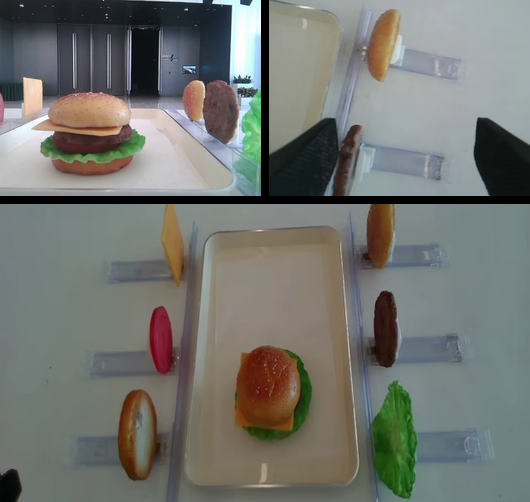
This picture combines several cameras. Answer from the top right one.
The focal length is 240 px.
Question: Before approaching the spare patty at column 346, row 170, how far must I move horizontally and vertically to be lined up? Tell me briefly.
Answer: 6.3 centimetres left and 10.7 centimetres down.

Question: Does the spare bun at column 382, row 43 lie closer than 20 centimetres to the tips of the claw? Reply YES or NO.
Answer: YES

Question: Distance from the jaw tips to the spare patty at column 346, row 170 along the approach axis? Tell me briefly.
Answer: Something like 9.5 centimetres.

